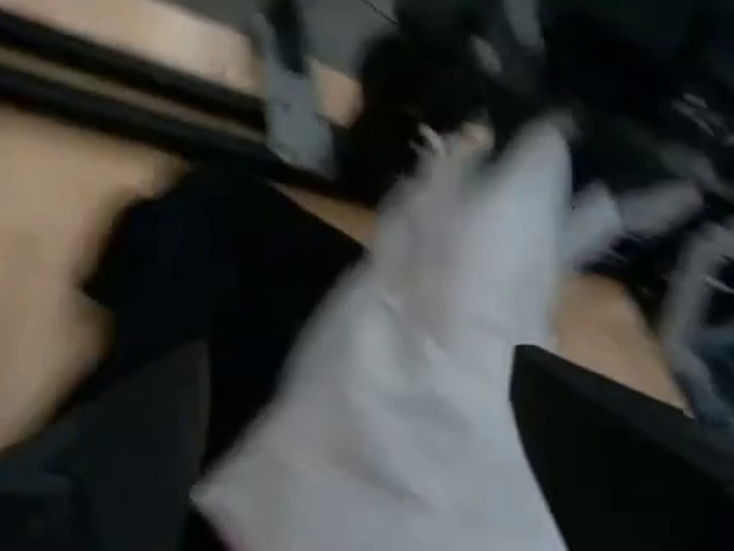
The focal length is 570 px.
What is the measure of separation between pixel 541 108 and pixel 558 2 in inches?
1.51

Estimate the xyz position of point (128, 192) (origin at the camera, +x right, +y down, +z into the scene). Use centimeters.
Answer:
(-14.8, -5.1, 33.9)

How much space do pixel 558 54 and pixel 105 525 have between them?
0.737 ft

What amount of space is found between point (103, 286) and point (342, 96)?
0.918 feet

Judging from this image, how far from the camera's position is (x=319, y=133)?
1.430ft

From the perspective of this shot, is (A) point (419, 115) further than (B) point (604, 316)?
No

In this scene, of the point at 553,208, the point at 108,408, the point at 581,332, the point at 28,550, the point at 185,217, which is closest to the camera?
the point at 28,550

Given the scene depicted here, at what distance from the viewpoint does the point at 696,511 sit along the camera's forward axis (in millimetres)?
65

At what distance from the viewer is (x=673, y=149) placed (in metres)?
0.231

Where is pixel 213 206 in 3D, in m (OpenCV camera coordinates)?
(-0.097, -0.043, 0.350)

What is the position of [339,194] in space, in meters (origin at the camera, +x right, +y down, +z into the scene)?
(-0.022, -0.061, 0.428)

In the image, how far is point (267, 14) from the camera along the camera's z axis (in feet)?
1.616

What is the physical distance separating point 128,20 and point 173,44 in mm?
36

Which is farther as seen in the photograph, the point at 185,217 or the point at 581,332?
the point at 581,332

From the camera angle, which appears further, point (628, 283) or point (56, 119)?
point (628, 283)

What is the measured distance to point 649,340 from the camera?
0.577m

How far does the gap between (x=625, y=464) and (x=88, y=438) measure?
0.225ft

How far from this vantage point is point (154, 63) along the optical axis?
391mm

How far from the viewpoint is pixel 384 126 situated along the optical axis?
1.337 feet

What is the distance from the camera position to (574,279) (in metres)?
0.569

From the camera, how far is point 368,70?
400 mm

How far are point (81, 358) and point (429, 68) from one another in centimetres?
27.1

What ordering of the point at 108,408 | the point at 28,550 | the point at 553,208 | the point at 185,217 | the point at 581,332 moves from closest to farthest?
1. the point at 28,550
2. the point at 108,408
3. the point at 553,208
4. the point at 185,217
5. the point at 581,332
